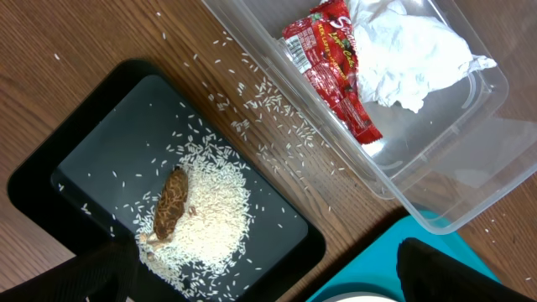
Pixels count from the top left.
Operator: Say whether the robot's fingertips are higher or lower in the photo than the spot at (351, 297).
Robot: In the photo, the robot's fingertips appear higher than the spot at (351, 297).
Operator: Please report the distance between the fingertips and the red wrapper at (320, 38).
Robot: The red wrapper at (320, 38) is 20.8 cm away.
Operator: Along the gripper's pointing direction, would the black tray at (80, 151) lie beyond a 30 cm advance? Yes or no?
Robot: no
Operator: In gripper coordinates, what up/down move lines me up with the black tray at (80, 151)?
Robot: It's 5.1 cm down in the gripper's frame.
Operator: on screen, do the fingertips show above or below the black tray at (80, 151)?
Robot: In the image, the fingertips are below the black tray at (80, 151).
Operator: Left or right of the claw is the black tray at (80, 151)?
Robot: That's left.
